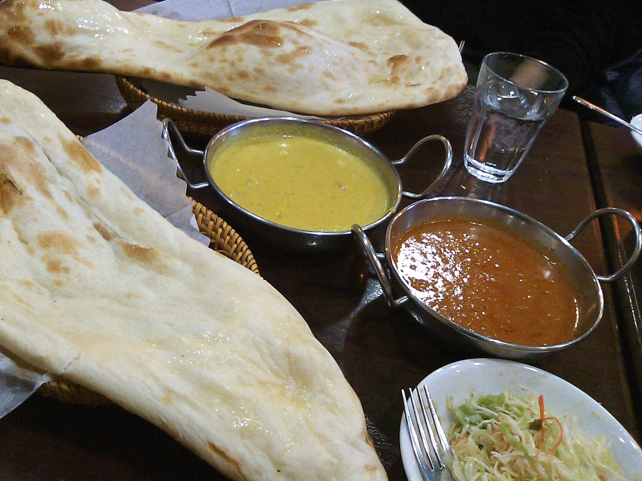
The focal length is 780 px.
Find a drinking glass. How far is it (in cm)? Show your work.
Pixel: (509, 112)
Endpoints: (481, 179), (532, 58)
Apparent span = √((532 − 481)² + (179 − 58)²) = 131 px
Actual span ≈ 10.2 cm
Depth = focal length × actual span ÷ apparent span = 780 × 10.2 ÷ 131 = 60.7 cm
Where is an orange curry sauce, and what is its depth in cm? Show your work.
Pixel: (488, 282)
Endpoints: (398, 241), (576, 322)
Apparent span = √((576 − 398)² + (322 − 241)²) = 196 px
Actual span ≈ 12.1 cm
Depth = focal length × actual span ÷ apparent span = 780 × 12.1 ÷ 196 = 48.2 cm
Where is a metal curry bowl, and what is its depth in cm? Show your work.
Pixel: (303, 130)
Endpoints: (177, 166), (438, 183)
Apparent span = √((438 − 177)² + (183 − 166)²) = 262 px
Actual span ≈ 18.0 cm
Depth = focal length × actual span ÷ apparent span = 780 × 18.0 ÷ 262 = 53.6 cm
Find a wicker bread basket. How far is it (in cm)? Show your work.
Pixel: (224, 120)
Endpoints: (126, 101), (380, 126)
Apparent span = √((380 − 126)² + (126 − 101)²) = 255 px
Actual span ≈ 18.8 cm
Depth = focal length × actual span ÷ apparent span = 780 × 18.8 ÷ 255 = 57.5 cm
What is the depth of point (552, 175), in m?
0.636
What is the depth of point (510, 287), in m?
0.482
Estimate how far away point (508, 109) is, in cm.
60.4
